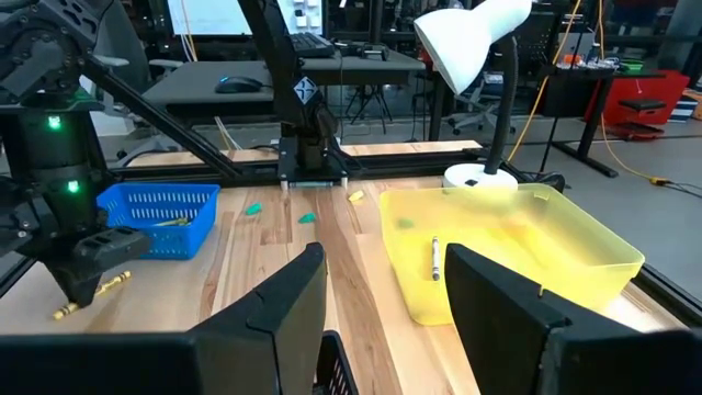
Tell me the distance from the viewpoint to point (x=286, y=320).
roughly 6.2 cm
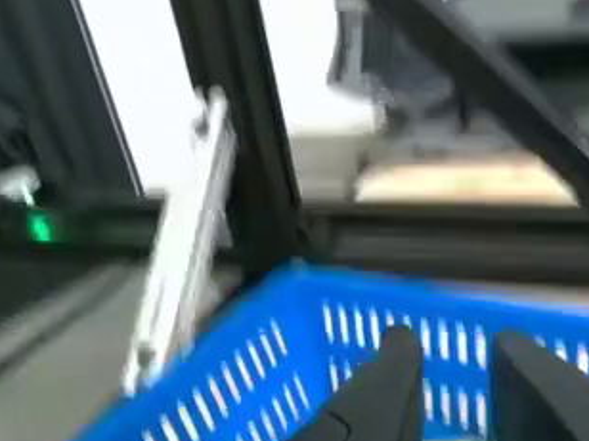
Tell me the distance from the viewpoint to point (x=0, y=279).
roughly 210.7 cm
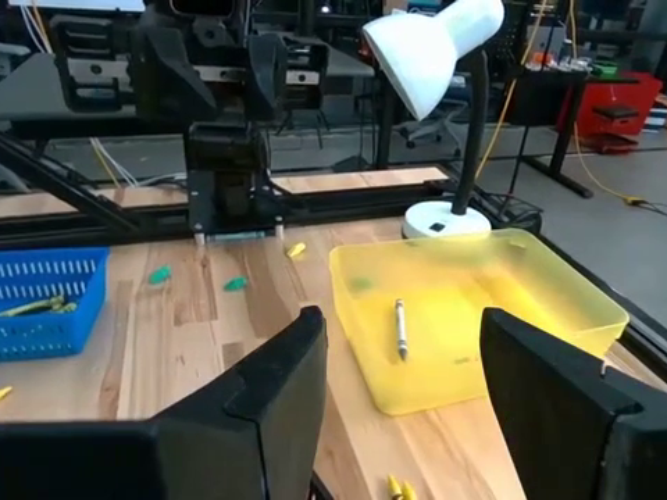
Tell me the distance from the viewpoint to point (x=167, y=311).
roughly 49.5 cm
